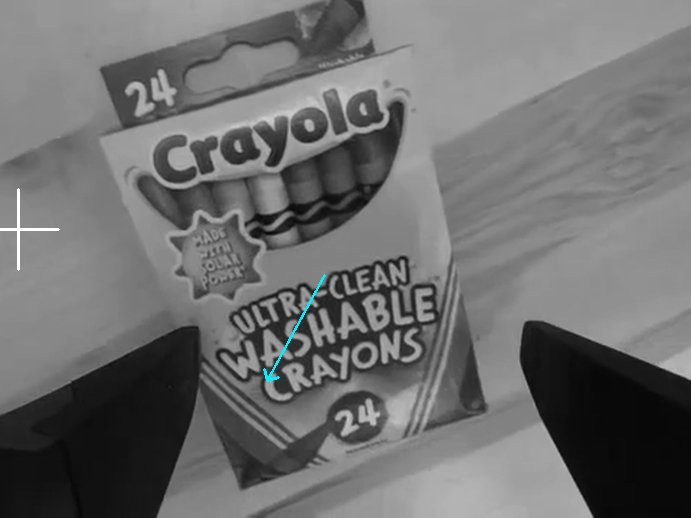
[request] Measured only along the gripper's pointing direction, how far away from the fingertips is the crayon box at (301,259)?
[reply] 0.6cm from the fingertips.
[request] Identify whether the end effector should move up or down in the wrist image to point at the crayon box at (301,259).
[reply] Looks like up.
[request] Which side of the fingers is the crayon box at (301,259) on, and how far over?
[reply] 1.4cm to the left or so.
